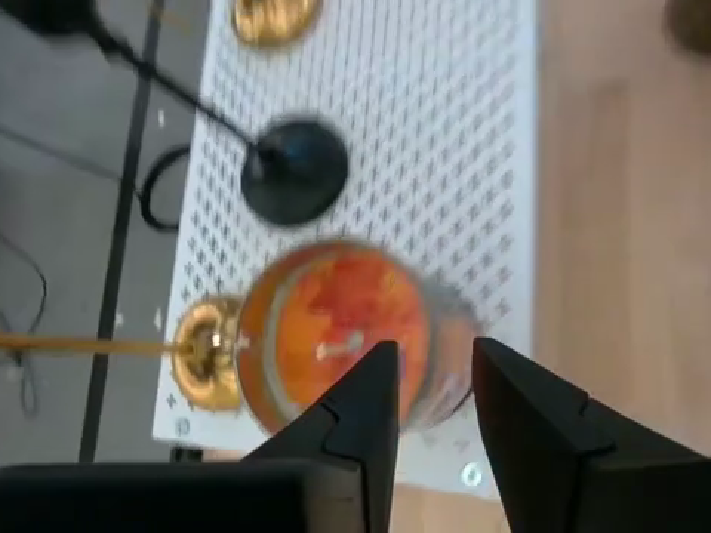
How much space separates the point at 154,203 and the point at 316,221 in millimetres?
1565

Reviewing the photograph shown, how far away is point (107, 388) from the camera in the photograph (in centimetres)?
166.0

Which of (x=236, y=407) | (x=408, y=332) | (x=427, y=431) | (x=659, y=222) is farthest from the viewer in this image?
(x=659, y=222)

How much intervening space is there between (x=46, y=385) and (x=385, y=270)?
2009mm

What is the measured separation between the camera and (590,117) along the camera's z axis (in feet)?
1.155

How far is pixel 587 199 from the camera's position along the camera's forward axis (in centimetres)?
34.2

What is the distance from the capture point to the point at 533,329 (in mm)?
213

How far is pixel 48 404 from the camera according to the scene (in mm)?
1753

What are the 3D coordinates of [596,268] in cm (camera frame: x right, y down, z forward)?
(17.2, 0.2, 33.0)

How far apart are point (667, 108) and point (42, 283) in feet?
6.886

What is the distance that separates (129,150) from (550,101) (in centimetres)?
178.9

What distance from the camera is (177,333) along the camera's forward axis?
0.916ft

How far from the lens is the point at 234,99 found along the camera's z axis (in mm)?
310

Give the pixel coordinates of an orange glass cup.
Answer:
[338,333]

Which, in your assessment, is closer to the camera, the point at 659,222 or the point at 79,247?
the point at 659,222

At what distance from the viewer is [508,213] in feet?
0.741

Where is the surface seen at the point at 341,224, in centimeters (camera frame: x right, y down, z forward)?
(-0.7, -2.3, 26.3)

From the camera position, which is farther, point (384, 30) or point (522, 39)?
point (384, 30)
